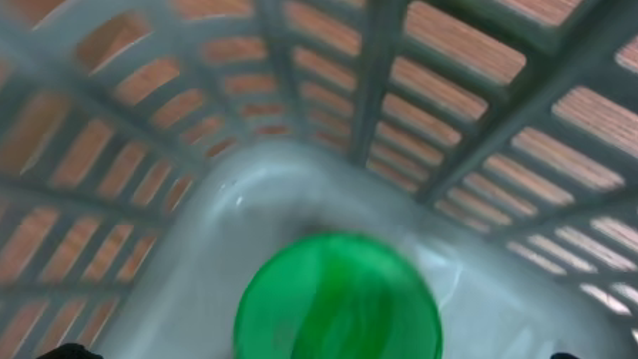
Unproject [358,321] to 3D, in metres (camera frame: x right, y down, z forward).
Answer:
(0.012, 0.044, 0.141)

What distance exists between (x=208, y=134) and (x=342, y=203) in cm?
7.4

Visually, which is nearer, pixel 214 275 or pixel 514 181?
pixel 514 181

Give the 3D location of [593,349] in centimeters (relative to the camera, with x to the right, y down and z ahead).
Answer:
(12.6, 7.8, 20.7)

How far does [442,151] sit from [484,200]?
3.2cm

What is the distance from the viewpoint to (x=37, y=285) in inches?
6.15

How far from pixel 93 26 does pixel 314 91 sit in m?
0.07

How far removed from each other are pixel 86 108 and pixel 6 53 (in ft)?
0.10

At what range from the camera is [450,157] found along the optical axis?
0.15 meters

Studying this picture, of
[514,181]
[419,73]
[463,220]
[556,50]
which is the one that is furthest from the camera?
[463,220]

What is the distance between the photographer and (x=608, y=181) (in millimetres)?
108

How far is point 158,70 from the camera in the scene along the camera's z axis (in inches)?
5.78

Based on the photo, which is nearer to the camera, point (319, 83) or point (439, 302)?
point (319, 83)

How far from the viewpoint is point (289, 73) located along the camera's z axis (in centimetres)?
16.0

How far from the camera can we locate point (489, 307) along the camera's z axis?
218 millimetres

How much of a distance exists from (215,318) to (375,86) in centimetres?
15.0

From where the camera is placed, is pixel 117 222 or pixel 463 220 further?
pixel 463 220

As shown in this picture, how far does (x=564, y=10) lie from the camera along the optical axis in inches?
2.86

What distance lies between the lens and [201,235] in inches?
9.12

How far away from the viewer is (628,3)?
0.07m

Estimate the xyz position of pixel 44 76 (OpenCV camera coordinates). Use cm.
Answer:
(-6.9, -2.6, 11.7)

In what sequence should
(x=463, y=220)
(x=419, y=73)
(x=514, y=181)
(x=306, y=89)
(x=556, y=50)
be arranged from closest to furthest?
1. (x=556, y=50)
2. (x=419, y=73)
3. (x=514, y=181)
4. (x=306, y=89)
5. (x=463, y=220)

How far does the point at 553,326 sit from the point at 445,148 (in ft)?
0.41
